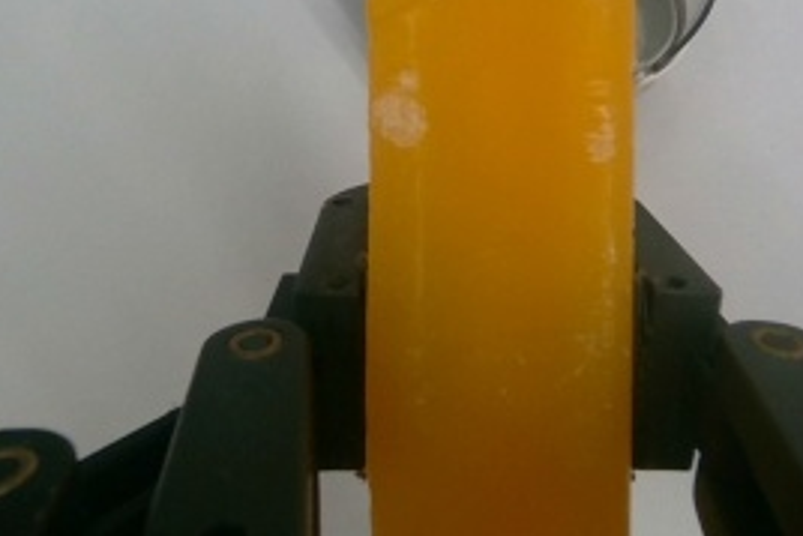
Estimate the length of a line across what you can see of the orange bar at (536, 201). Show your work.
Real size ≈ 3.0 cm
Edge pixels: (373, 200), (631, 202)
Size in the image = √((631 - 373)² + (202 - 200)²) = 258 px
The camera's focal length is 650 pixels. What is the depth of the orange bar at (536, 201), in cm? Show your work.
Distance from the camera = focal length × real size / size in the image = 650 × 3.0 / 258 = 7.6 cm
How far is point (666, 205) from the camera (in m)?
0.239
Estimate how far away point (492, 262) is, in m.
0.074
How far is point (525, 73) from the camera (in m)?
0.073
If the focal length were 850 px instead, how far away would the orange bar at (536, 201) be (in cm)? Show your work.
Distance from the camera = focal length × real size / size in the image = 850 × 3.0 / 258 = 9.9 cm
